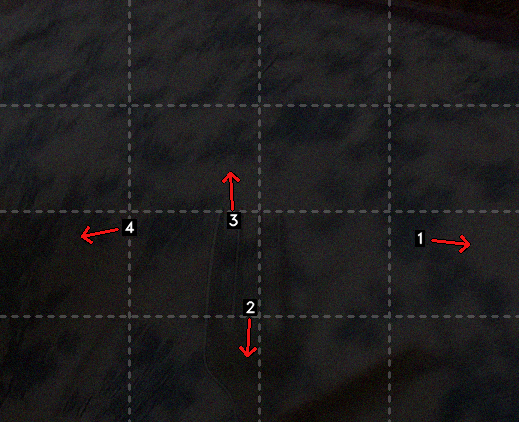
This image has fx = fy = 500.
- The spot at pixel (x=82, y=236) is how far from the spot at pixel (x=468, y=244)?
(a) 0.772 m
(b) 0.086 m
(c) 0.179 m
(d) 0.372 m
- c
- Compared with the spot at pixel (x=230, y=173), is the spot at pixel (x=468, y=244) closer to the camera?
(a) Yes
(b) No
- a
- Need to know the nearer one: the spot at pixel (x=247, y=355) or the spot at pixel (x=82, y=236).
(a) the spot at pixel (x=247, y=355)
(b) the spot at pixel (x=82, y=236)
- a
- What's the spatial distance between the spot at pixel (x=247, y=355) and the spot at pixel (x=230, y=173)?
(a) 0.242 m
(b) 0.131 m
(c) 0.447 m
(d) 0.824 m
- b
